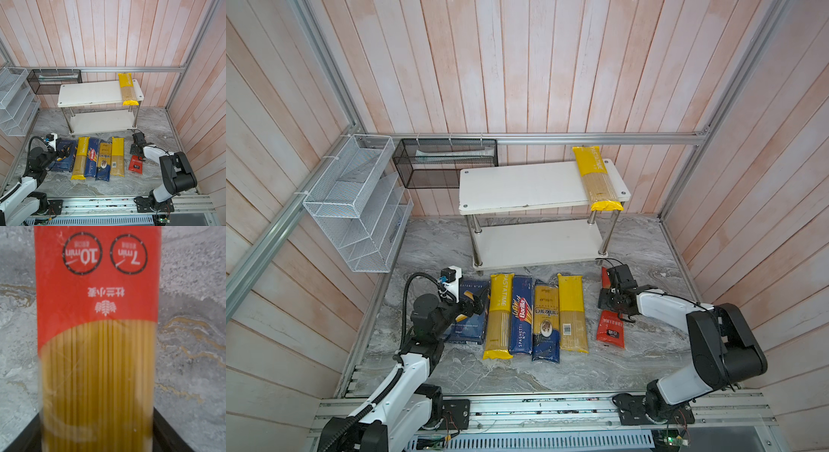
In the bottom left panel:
sideways offset of the red bag @ (97, 294) from fingertips (millimetres):
2 to the right
the red bag @ (97, 294) vert. offset from the tool axis, wrist cam (millimetres):
77 up
